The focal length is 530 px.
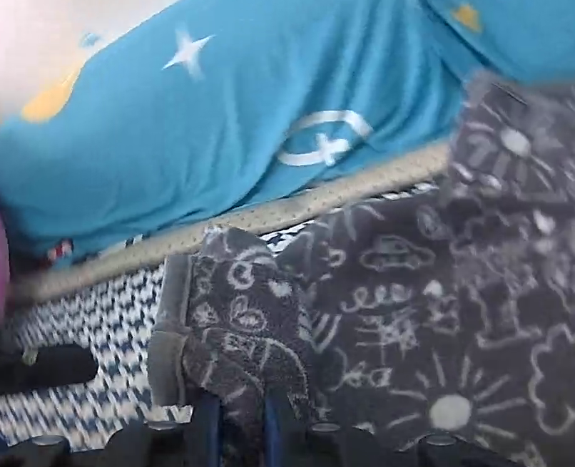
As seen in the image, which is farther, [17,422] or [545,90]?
[17,422]

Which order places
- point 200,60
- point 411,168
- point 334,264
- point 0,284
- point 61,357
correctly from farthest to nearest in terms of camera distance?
point 0,284 > point 200,60 > point 411,168 > point 334,264 > point 61,357

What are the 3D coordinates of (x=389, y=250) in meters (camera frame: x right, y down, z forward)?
(0.051, 0.008, 0.262)

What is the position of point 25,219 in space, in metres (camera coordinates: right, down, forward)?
(-0.290, -0.020, 0.541)

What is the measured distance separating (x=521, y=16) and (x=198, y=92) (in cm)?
24.5

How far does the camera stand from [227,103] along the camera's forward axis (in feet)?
1.306

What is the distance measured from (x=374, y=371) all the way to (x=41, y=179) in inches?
16.73

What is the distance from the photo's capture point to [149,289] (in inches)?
16.21

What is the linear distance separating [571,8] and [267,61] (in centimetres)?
21.5

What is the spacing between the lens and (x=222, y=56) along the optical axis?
1.267 ft

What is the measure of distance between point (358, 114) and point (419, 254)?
0.139 metres

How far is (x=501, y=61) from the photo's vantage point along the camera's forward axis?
309 millimetres

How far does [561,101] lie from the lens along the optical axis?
0.282 metres

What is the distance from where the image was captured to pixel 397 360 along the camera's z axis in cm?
21.5

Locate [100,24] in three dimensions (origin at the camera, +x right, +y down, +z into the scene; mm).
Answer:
(-188, -220, 497)

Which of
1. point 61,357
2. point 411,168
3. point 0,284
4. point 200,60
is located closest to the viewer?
point 61,357

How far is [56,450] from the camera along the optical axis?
0.077m

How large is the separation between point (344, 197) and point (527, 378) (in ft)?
0.679

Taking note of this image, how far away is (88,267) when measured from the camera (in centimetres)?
48.8

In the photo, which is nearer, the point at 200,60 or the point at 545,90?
the point at 545,90

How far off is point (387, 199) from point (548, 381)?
0.128 metres

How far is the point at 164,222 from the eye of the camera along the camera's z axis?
459 mm
